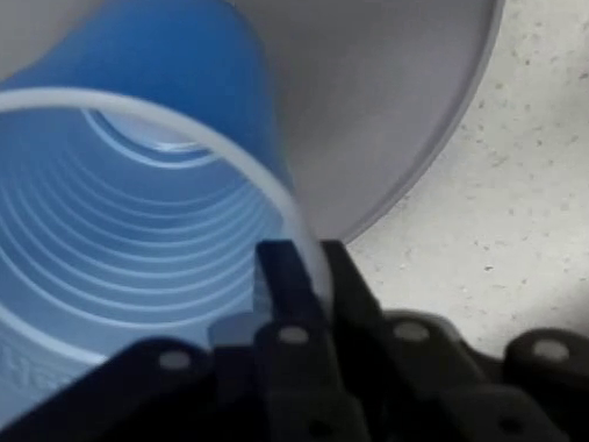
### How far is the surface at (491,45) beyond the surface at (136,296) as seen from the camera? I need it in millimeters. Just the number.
70

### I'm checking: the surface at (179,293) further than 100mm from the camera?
Yes.

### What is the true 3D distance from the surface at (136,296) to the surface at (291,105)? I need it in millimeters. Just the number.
113

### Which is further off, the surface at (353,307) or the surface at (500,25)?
surface at (500,25)

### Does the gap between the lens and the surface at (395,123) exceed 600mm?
No.

